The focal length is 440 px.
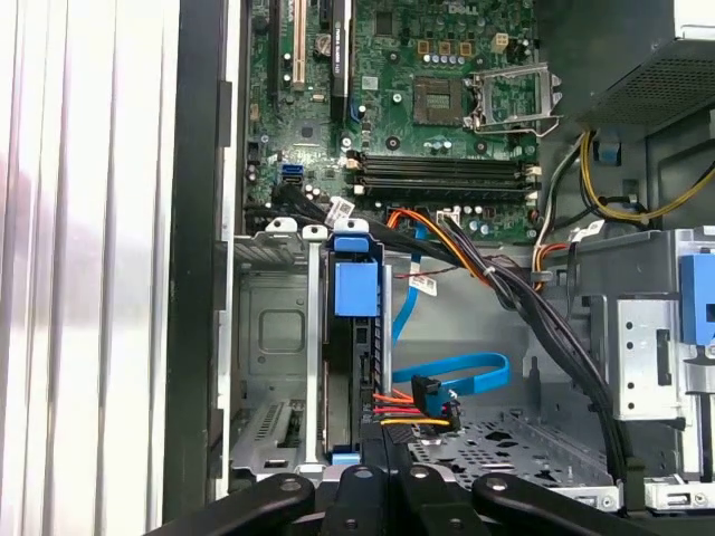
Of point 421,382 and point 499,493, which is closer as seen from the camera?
point 499,493

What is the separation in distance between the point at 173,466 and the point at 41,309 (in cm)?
24.8

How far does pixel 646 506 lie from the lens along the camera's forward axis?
8.41 inches

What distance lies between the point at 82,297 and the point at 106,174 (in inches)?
4.08

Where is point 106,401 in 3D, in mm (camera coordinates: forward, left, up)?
(355, 202, -103)

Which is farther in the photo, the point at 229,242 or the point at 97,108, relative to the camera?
the point at 97,108

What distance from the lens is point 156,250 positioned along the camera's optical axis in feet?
1.20

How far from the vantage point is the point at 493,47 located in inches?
14.86

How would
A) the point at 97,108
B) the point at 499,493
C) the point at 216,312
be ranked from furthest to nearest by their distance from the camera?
the point at 97,108, the point at 216,312, the point at 499,493

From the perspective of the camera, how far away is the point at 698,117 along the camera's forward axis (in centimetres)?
33.3

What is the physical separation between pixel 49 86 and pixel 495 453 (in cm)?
45.3

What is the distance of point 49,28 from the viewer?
1.217ft

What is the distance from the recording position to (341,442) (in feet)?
0.71

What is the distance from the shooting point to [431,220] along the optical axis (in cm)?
32.0

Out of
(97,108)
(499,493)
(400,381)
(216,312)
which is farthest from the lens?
(97,108)

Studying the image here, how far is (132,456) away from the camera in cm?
35.4

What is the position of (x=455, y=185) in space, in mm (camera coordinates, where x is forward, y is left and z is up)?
(363, -82, 73)

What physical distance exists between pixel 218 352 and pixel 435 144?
25.1 cm

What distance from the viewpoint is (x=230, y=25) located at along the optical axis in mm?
208

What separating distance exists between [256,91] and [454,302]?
9.53 inches

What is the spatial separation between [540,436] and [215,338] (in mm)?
231

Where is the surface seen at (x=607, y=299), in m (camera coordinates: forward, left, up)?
(0.274, -0.157, -0.016)

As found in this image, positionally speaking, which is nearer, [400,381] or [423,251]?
[400,381]
